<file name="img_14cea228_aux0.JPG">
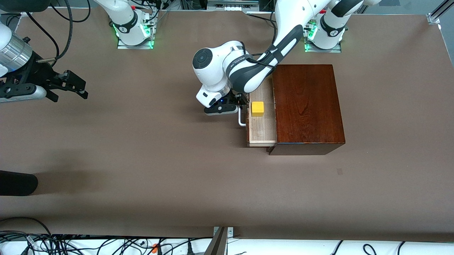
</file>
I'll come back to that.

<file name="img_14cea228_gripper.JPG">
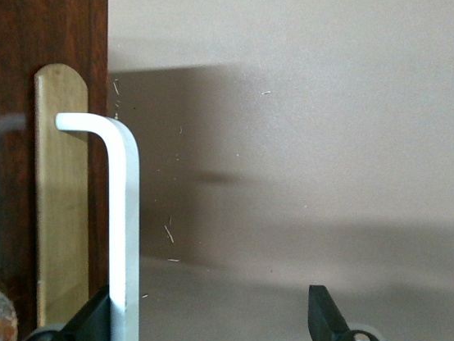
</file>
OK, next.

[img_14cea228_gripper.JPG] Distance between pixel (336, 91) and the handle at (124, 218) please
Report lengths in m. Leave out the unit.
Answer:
0.186
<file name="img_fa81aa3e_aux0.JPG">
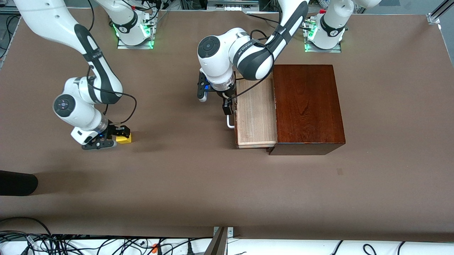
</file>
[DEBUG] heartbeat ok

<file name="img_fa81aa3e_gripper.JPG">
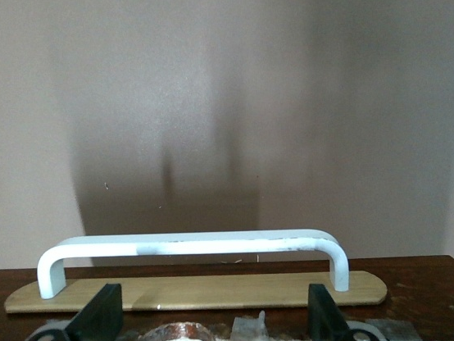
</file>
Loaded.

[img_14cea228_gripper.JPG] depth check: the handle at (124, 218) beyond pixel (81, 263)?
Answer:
no
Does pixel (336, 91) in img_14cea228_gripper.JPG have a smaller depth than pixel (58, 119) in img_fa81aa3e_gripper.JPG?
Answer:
yes
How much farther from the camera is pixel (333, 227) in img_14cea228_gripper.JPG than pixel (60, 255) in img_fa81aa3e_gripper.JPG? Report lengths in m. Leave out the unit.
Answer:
0.075
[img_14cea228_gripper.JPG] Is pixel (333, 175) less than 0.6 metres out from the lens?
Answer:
yes
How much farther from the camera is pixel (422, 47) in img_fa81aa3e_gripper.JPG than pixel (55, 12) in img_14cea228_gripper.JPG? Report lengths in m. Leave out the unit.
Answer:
0.110
